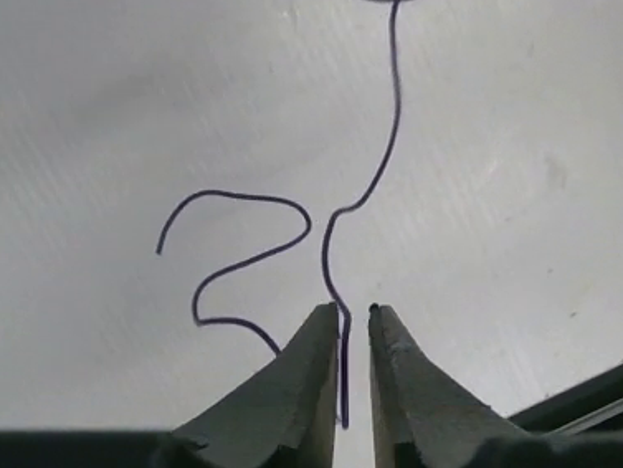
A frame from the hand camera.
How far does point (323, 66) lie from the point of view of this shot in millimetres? 267 mm
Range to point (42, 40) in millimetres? 252 mm
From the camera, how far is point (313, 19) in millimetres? 261 mm
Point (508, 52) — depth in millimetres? 274 mm
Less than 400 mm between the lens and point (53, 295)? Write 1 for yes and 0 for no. 1
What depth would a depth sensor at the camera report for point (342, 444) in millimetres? 329 mm
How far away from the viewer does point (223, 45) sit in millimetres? 260 mm
